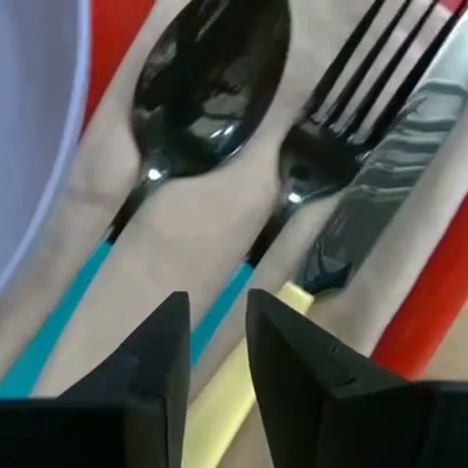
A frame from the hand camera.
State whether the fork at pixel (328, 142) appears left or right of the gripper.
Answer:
right
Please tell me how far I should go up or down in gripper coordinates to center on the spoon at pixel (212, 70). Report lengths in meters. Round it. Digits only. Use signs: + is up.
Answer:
0.06
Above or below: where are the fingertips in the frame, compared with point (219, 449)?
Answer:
above
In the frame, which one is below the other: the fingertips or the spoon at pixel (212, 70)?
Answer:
the fingertips
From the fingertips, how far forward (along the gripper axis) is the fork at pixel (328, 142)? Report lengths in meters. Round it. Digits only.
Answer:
0.04
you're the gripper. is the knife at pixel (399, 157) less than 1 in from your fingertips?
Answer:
no
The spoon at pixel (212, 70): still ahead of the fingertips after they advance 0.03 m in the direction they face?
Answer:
yes
